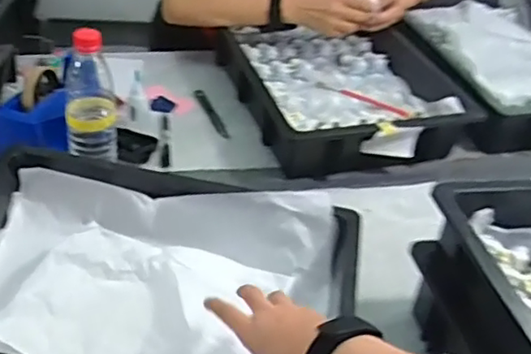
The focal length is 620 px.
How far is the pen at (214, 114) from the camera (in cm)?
102.3
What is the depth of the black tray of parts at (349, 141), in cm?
103.4
